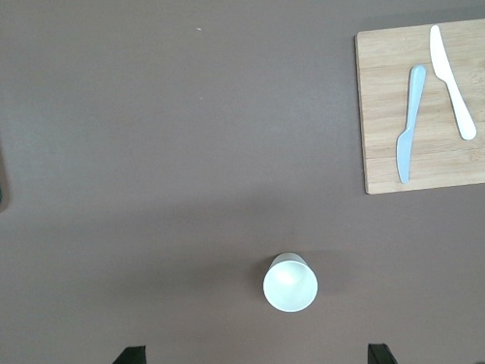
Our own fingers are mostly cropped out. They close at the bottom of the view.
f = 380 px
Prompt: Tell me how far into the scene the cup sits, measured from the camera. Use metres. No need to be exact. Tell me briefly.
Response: 0.55 metres or so.

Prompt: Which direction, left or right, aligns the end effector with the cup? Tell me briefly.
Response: Confirmed: right.

